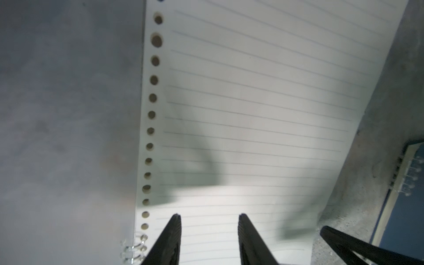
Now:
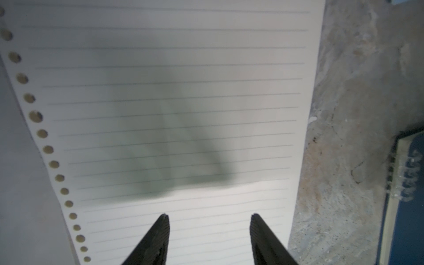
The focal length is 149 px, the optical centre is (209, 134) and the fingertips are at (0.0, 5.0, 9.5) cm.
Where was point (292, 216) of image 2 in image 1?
[326, 204]
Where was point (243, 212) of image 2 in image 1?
[293, 195]
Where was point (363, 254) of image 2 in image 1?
[360, 242]
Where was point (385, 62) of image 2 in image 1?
[415, 81]
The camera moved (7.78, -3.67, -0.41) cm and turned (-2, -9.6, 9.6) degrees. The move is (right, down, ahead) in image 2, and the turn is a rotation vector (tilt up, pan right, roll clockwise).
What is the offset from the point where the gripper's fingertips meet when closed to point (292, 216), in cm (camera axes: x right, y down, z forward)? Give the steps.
Match in image 1: (326, 204)
Lens distortion: small
With the camera's turn undone = (326, 204) rotated by (2, 9.6, -9.6) degrees = (383, 183)
Parallax in x = 383 - 292 = 91 px
Pixels from centre = 383 - 209 = 174 px
Depth = (focal length * move right - pixels from centre * move ahead) / parallax = (149 * 7.78 - 174 * (-0.41)) / 91 = (1159.22 - (-71.34)) / 91 = 1230.56 / 91 = 13.5 cm
Right of the camera: about 7.6 cm
Down from the camera: about 7.0 cm
From the fingertips = (right, down, depth) - fingertips = (7.6, 7.0, 13.5) - (0.0, 5.0, 9.5) = (7.6, 2.0, 4.0) cm
If I closed now, would that point be between the fingertips? no
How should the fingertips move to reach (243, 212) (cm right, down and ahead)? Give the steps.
Match in image 1: (293, 195)
Lens distortion: small
With the camera's turn undone = (293, 195) rotated by (2, 9.6, -9.6) degrees = (338, 178)
Parallax in x = 338 - 243 = 95 px
Pixels from centre = 338 - 209 = 129 px
Depth = (focal length * move right - pixels from centre * move ahead) / parallax = (149 * 7.78 - 129 * (-0.41)) / 95 = (1159.22 - (-52.89)) / 95 = 1212.11 / 95 = 12.8 cm
Right of the camera: about 2.9 cm
Down from the camera: about 6.3 cm
From the fingertips = (right, down, depth) - fingertips = (2.9, 6.3, 12.8) - (0.0, 5.0, 9.5) = (2.9, 1.3, 3.3) cm
If I closed now, would that point be between the fingertips? no
